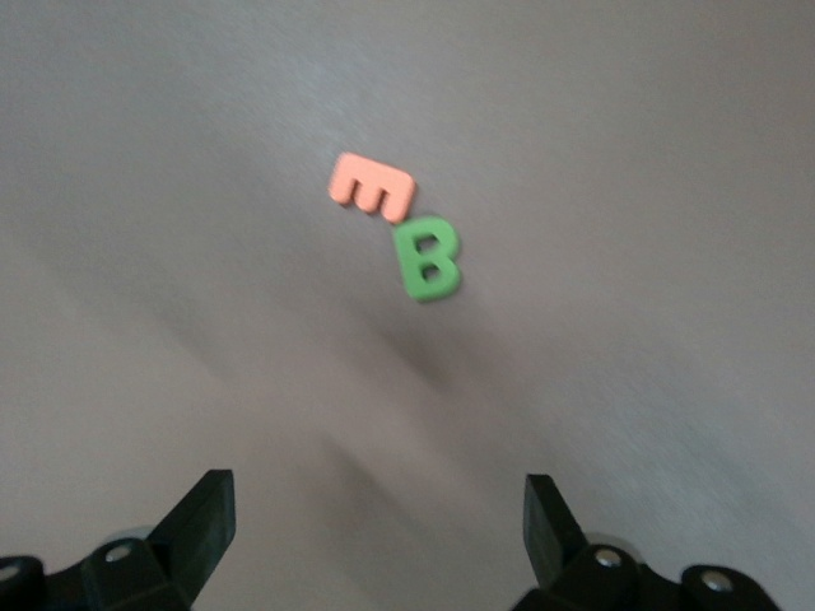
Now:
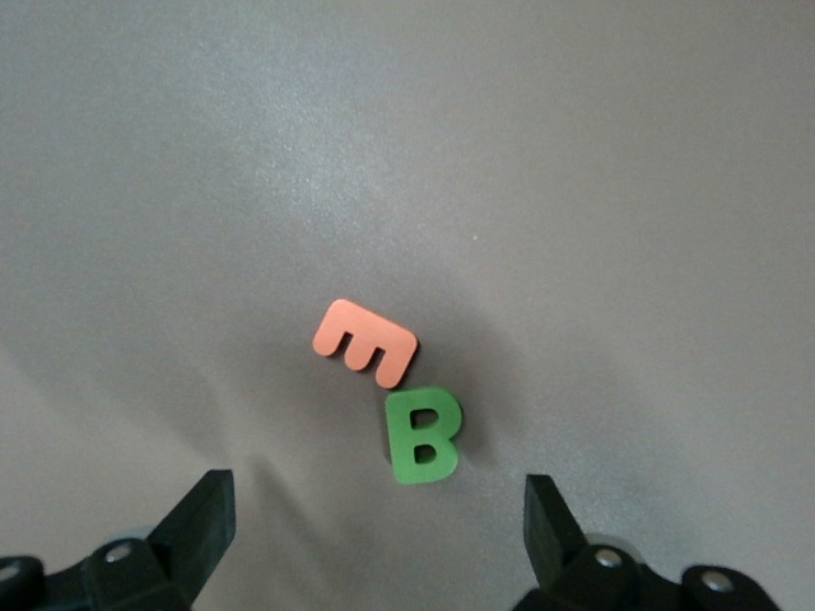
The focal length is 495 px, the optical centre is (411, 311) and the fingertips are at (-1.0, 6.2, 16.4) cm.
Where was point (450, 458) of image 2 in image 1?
[452, 276]
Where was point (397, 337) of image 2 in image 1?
[399, 180]
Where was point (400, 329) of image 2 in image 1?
[400, 172]
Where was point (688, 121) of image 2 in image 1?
out of view
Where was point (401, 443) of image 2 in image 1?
[410, 266]
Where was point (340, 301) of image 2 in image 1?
[347, 154]
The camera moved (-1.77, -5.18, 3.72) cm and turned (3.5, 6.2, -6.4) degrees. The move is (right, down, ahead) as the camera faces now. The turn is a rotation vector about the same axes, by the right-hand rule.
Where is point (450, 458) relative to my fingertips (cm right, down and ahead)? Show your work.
Same point in image 1: (452, 276)
Lens distortion: small
With the camera's turn undone = (452, 276) rotated by (-3.5, -6.2, 6.4) degrees = (400, 308)
Disparity in y = 308 - 458 = -150 px
Pixels from centre = 308 - 311 = -3 px
Depth = (focal length × move down - pixels from centre × move ahead) / disparity = (495 × (-5.18) - (-3) × 3.72) / (-150) = (-2564.1 - (-11.16)) / (-150) = -2552.94 / (-150) = 17.0 cm
Right of the camera = (x - centre x) × depth / focal length = (450 - 411) × 17.0 / 495 = 1.3 cm
Down from the camera = (y - centre y) × depth / focal length = (458 - 311) × 17.0 / 495 = 5.0 cm
Offset = (right, down, depth) - fingertips = (1.3, 5.0, 17.0) - (-1.0, 6.2, 16.4) = (2.3, -1.2, 0.6) cm
Would the fingertips close on that exact spot? maybe
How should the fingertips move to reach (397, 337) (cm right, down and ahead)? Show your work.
Same point in image 1: (399, 180)
Lens distortion: small
With the camera's turn undone = (399, 180) rotated by (-3.5, -6.2, 6.4) degrees = (359, 208)
Disparity in y = 208 - 337 = -129 px
Pixels from centre = 208 - 311 = -103 px
Depth = (focal length × move down - pixels from centre × move ahead) / disparity = (495 × (-5.18) - (-103) × 3.72) / (-129) = (-2564.1 - (-383.16)) / (-129) = -2180.94 / (-129) = 16.9 cm
Right of the camera = (x - centre x) × depth / focal length = (397 - 411) × 16.9 / 495 = -0.5 cm
Down from the camera = (y - centre y) × depth / focal length = (337 - 311) × 16.9 / 495 = 0.9 cm
Offset = (right, down, depth) - fingertips = (-0.5, 0.9, 16.9) - (-1.0, 6.2, 16.4) = (0.5, -5.3, 0.5) cm
Would the fingertips close on that exact spot? no
